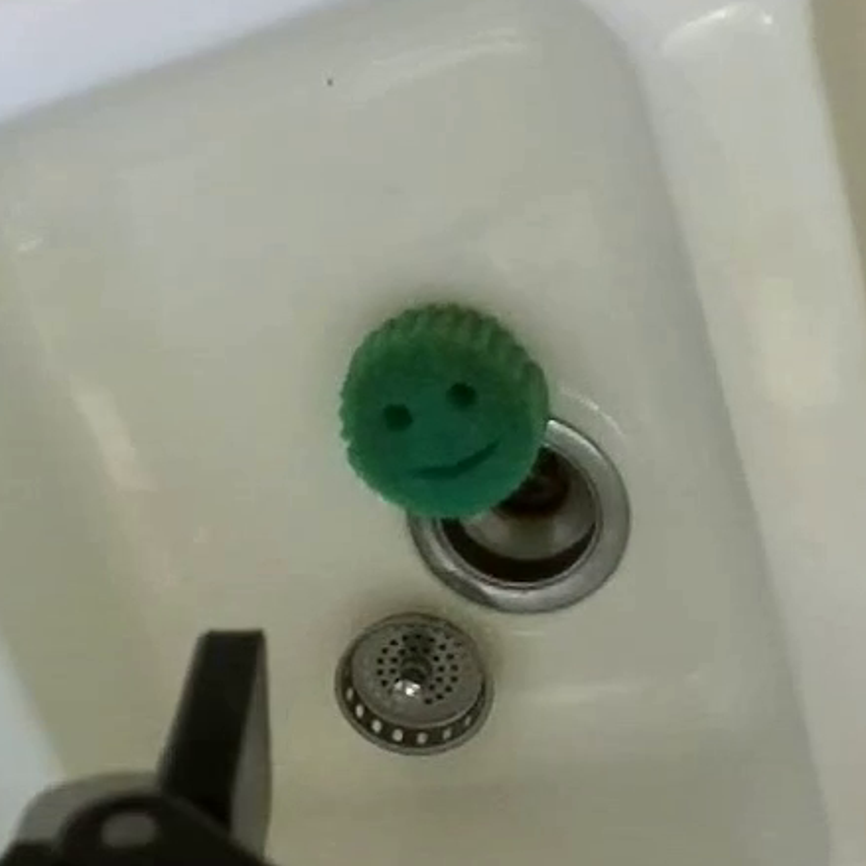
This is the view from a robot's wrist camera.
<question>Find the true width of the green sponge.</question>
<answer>It's about 97 millimetres across.</answer>
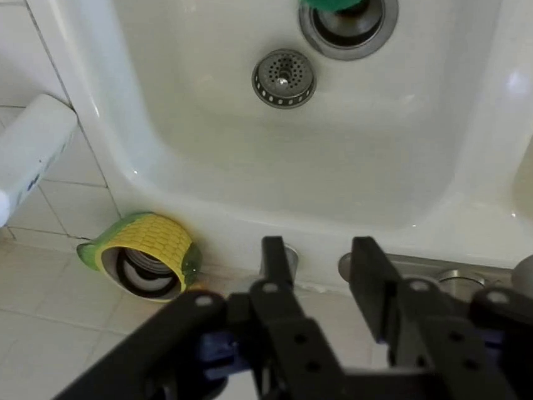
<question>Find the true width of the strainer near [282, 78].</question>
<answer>It's about 77 millimetres across.</answer>
